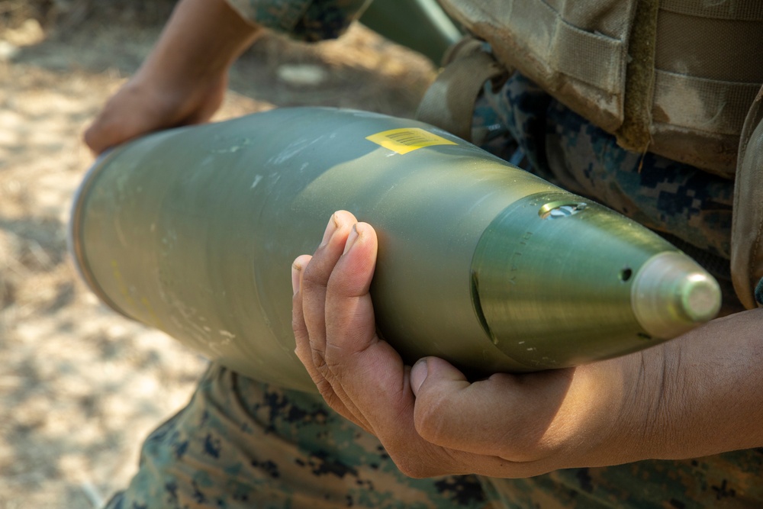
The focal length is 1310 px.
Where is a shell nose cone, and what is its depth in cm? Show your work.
Location: (674, 295)
Opposite edges: (631, 300), (719, 290)
Size in the image = √((719 - 631)² + (300 - 290)²) = 89 px
True size ≈ 5.6 cm
Distance from the camera = focal length × true size / size in the image = 1310 × 5.6 / 89 = 82.4 cm
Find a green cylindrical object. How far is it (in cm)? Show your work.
Location: (428, 223)
Opposite edges: (75, 209), (716, 291)
Size in the image = √((716 - 75)² + (291 - 209)²) = 646 px
True size ≈ 52.1 cm
Distance from the camera = focal length × true size / size in the image = 1310 × 52.1 / 646 = 105.7 cm
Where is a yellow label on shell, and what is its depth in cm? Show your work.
Location: (407, 140)
Opposite edges: (365, 138), (457, 143)
Size in the image = √((457 - 365)² + (143 - 138)²) = 92 px
True size ≈ 7.7 cm
Distance from the camera = focal length × true size / size in the image = 1310 × 7.7 / 92 = 109.6 cm
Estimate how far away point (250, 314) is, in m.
1.15
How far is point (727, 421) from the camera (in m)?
0.99
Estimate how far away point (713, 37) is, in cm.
107.1
